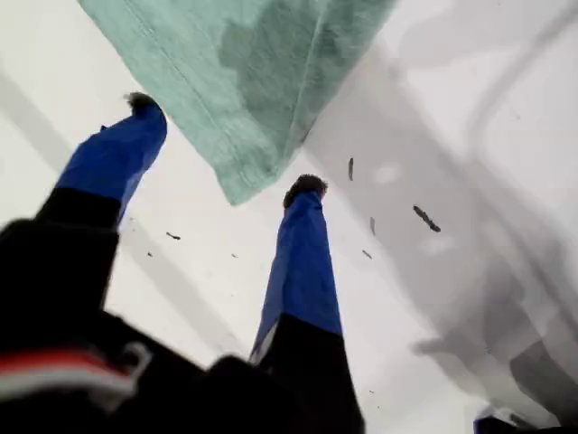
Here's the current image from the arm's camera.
1. Out of the spot at pixel [198, 251] and the spot at pixel [497, 225], which is closer in?
[A] the spot at pixel [198, 251]
[B] the spot at pixel [497, 225]
B
2. Out of the spot at pixel [448, 156] and the spot at pixel [179, 296], which is closer in?
[A] the spot at pixel [179, 296]
[B] the spot at pixel [448, 156]
B
3. Out of the spot at pixel [506, 375] and the spot at pixel [179, 174], which is closer in?
[A] the spot at pixel [179, 174]
[B] the spot at pixel [506, 375]
B
